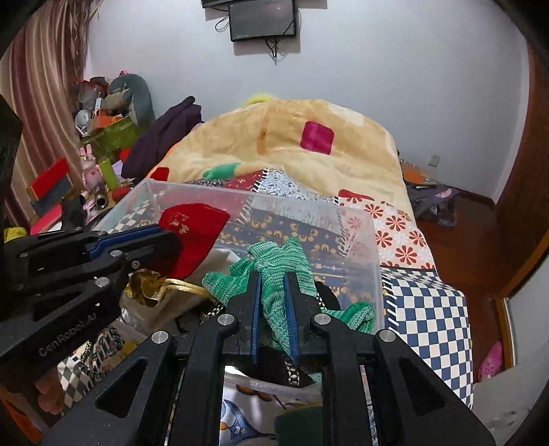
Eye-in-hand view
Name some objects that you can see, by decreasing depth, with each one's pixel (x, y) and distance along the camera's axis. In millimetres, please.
dark purple jacket: [151, 147], 638 mm
yellow blanket: [328, 148], 518 mm
clear plastic bin: [338, 243], 212 mm

